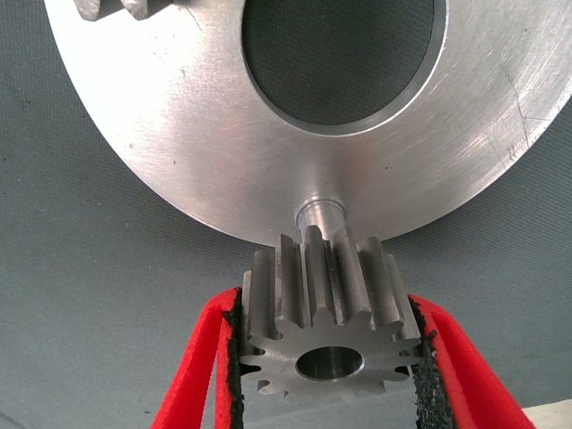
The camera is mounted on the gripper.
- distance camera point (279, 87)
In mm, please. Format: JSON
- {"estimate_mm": 100}
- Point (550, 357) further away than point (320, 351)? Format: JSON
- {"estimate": true}
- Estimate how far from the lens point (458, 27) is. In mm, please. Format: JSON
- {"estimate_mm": 88}
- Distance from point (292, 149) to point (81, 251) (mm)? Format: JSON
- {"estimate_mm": 85}
